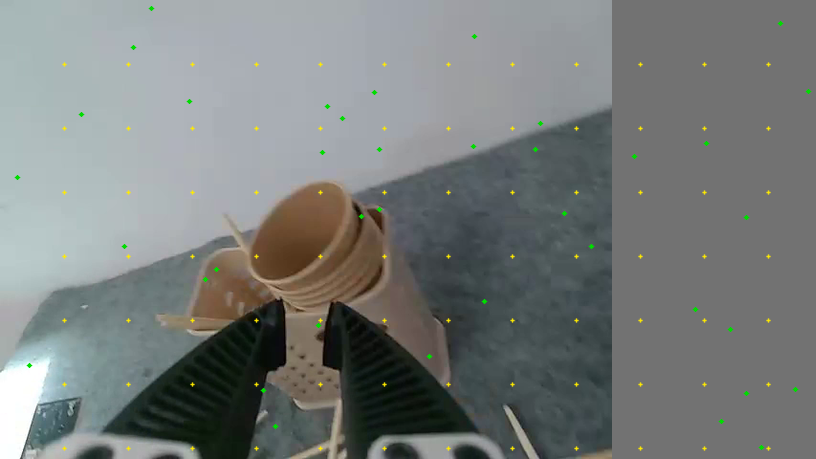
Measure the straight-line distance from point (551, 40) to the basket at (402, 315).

About 30.9 cm

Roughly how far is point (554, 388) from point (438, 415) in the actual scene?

About 28.3 cm

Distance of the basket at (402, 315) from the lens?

About 26.9 cm

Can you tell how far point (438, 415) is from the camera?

About 8.4 cm

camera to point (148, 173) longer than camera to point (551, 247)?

Yes

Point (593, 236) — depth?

About 37.0 cm

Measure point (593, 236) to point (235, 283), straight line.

About 30.6 cm

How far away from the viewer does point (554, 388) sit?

About 31.3 cm

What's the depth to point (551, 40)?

About 39.9 cm

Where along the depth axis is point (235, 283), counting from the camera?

About 34.5 cm

